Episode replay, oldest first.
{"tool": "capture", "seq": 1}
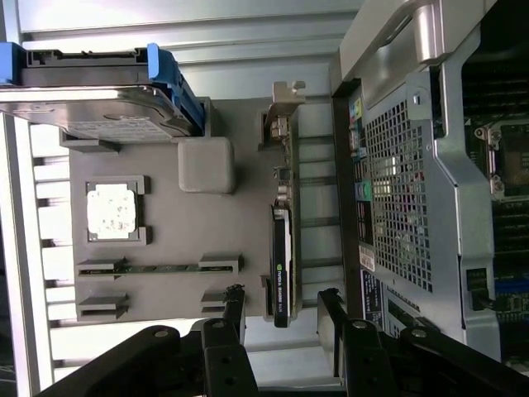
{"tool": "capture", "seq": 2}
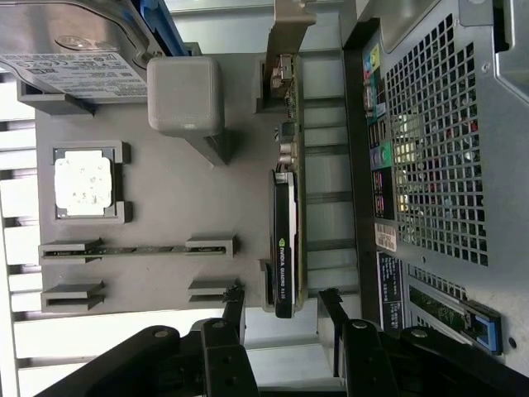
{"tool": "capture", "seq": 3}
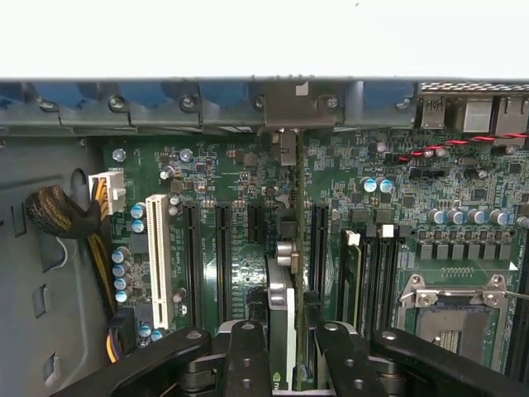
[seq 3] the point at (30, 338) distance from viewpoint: 15.1 centimetres
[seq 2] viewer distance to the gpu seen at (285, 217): 19.1 centimetres
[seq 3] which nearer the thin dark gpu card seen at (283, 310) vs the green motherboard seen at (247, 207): the thin dark gpu card
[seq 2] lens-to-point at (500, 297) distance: 12.6 centimetres
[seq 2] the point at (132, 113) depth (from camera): 26.4 centimetres
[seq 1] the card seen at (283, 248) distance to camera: 23.6 centimetres
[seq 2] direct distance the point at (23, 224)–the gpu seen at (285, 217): 23.1 centimetres
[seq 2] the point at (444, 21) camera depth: 14.7 centimetres
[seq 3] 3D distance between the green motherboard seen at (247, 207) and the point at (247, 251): 3.0 centimetres
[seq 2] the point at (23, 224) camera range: 27.2 centimetres
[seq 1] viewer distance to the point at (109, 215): 29.4 centimetres
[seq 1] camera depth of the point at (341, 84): 26.8 centimetres
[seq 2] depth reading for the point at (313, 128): 27.4 centimetres
